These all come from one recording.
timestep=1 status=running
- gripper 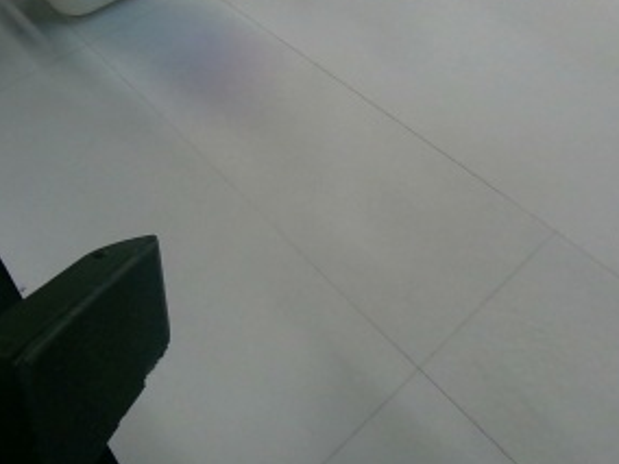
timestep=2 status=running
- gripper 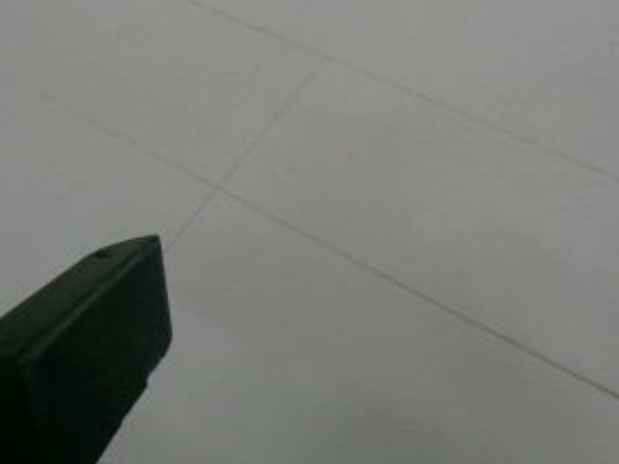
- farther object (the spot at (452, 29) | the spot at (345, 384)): The spot at (452, 29)
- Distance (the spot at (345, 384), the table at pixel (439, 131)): 4.9in
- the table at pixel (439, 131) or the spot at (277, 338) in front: The spot at (277, 338)
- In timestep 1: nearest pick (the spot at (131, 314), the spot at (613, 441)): The spot at (131, 314)
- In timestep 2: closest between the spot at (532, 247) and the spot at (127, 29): The spot at (532, 247)
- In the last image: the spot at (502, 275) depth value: 7.3in
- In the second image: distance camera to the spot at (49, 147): 9.2in
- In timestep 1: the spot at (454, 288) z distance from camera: 8.1in
